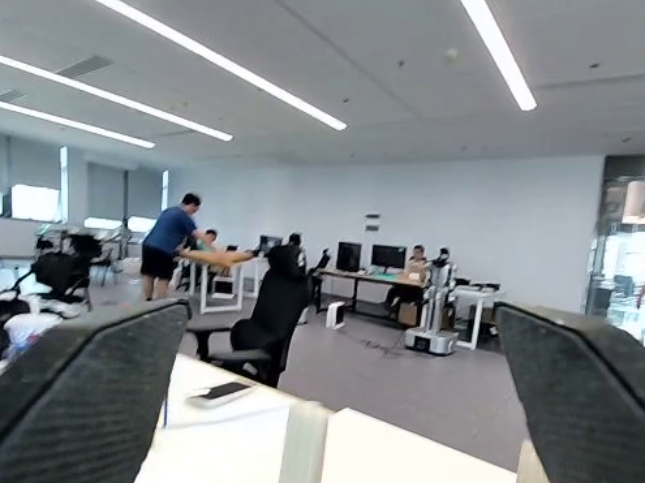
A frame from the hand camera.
Q: Say the depth of the spot at (508, 319). Measure in cm. No need to be exact.
A: 8cm
Q: The spot at (114, 451) — depth in cm? No need to be exact.
A: 6cm
Q: What's the depth to the spot at (215, 438) in cm? No need to be exact.
A: 72cm
Q: Could you estimate how far the spot at (149, 370) is from the camera in cm? No need to be exact.
A: 8cm
Q: distance between the spot at (188, 388) and the spot at (114, 451) in cm? No need to be exact.
A: 97cm
Q: Camera-to-spot at (121, 372) range in cm? No need to be exact.
A: 7cm
Q: Please tell me the depth of the spot at (159, 327) as seen from the camera. Measure in cm. No need to be exact.
A: 8cm
